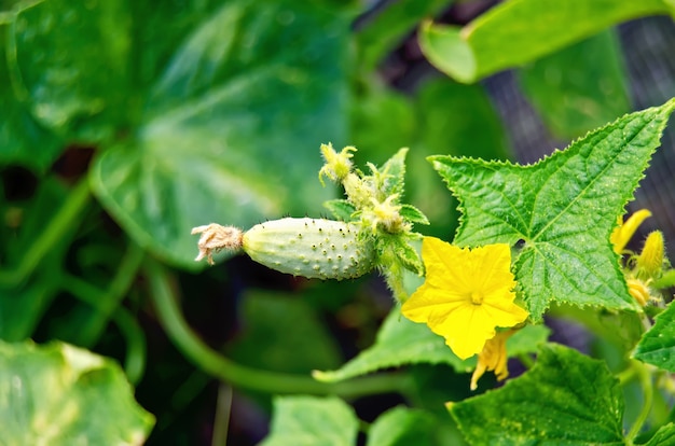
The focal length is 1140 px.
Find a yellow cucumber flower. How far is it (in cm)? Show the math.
Pixel: (465, 294)
Edge pixels: (449, 244), (482, 348)
Size in the image = sqrt((482 - 449)^2 + (348 - 244)^2) = 109 px
True size ≈ 3.5 cm
Depth = focal length * true size / size in the image = 1140 * 3.5 / 109 = 36.6 cm
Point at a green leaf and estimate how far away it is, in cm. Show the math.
Pixel: (421, 349)
Edge pixels: (315, 371), (548, 334)
Size in the image = sqrt((548 - 315)^2 + (371 - 334)^2) = 236 px
True size ≈ 9.1 cm
Depth = focal length * true size / size in the image = 1140 * 9.1 / 236 = 44.0 cm
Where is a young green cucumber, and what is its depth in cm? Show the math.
Pixel: (311, 248)
Edge pixels: (242, 239), (374, 255)
Size in the image = sqrt((374 - 242)^2 + (255 - 239)^2) = 133 px
True size ≈ 4.3 cm
Depth = focal length * true size / size in the image = 1140 * 4.3 / 133 = 36.9 cm
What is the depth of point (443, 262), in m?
0.359
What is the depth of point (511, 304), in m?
0.355
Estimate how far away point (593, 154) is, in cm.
35.7
